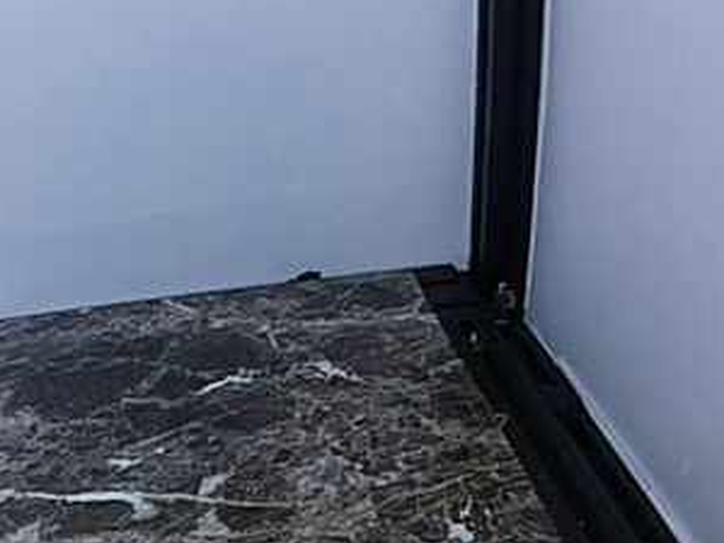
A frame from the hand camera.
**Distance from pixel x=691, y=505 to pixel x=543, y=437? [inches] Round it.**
3 inches

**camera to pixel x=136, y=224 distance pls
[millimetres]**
468 millimetres

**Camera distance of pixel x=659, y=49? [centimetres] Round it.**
32 centimetres

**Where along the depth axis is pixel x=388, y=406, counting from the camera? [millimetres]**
366 millimetres

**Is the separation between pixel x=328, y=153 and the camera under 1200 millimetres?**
yes

